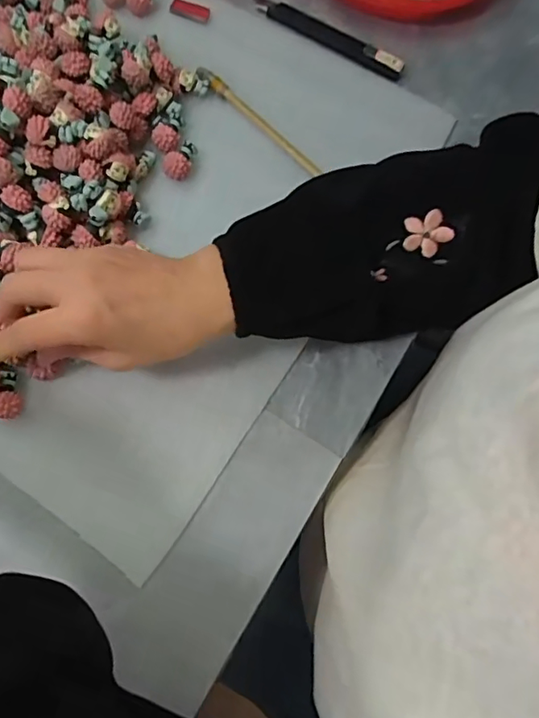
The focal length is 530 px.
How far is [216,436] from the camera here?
0.340 meters

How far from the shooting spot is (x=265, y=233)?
303 millimetres

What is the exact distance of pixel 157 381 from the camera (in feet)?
1.113

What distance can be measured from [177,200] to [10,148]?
0.120m

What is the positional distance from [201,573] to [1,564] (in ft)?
0.381

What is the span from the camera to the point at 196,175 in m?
0.384

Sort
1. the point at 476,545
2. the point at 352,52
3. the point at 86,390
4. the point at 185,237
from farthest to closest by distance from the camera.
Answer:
1. the point at 352,52
2. the point at 185,237
3. the point at 86,390
4. the point at 476,545

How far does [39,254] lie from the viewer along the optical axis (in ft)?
0.877

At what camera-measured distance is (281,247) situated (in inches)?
12.01

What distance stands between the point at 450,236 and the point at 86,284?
19.3 centimetres

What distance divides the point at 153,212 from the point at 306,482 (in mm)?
213

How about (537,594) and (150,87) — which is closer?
(537,594)

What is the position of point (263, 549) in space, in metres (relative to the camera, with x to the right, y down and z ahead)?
(-0.008, 0.112, 0.325)

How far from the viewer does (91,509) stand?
0.314m

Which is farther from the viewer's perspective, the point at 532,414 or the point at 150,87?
the point at 150,87

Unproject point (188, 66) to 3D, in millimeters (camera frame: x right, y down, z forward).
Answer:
(-69, -241, 418)

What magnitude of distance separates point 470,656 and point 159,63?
388mm

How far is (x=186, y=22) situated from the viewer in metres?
0.422

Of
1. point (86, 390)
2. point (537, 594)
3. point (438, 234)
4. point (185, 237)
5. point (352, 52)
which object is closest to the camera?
point (537, 594)

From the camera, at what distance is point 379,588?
0.810 feet

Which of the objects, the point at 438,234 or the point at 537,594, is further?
the point at 438,234

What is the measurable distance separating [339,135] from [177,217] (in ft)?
0.490

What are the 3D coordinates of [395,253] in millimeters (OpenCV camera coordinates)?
(64, -58, 300)
